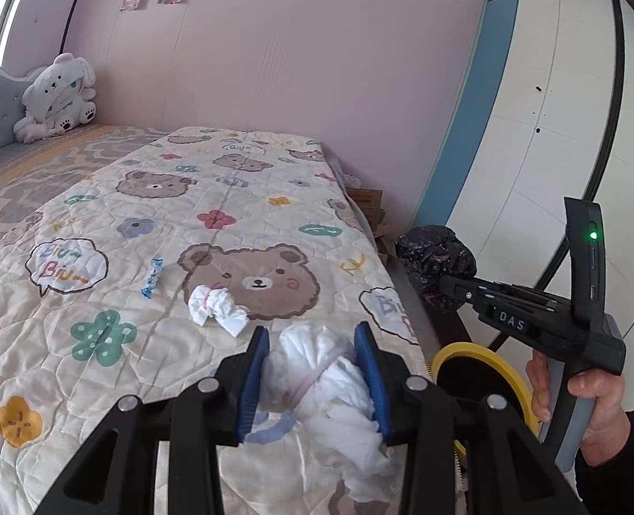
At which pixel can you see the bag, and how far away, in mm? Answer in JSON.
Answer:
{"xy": [436, 260], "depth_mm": 228}

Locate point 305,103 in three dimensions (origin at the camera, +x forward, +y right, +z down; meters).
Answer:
(1.460, -0.066, -0.918)

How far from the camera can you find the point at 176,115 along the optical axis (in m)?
1.435

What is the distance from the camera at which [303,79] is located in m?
1.378

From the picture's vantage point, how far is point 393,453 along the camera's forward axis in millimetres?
71

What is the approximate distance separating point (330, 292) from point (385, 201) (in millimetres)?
1491

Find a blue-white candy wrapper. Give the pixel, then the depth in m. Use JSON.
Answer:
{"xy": [153, 277], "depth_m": 0.348}

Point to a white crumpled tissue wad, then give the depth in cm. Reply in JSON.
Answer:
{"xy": [328, 390], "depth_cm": 8.7}

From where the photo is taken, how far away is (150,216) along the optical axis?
19.86 inches

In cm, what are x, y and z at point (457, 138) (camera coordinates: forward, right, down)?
(141.2, 86.2, -73.0)

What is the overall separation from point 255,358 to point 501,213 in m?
1.262

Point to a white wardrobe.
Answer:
[580,117]

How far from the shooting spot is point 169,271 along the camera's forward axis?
38.5 centimetres

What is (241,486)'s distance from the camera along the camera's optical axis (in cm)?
16.6

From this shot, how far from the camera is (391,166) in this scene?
167.5 centimetres

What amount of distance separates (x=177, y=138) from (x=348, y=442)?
148.6 cm

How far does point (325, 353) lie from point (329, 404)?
2.2 cm

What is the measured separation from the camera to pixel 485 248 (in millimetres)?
1089

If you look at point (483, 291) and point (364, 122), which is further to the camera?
point (364, 122)

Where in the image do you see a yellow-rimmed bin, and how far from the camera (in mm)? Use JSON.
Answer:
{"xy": [485, 376], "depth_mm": 459}

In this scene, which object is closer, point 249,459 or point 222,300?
point 249,459

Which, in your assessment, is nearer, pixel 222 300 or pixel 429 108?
pixel 222 300

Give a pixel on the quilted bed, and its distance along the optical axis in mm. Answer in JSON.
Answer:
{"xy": [86, 376], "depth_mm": 199}
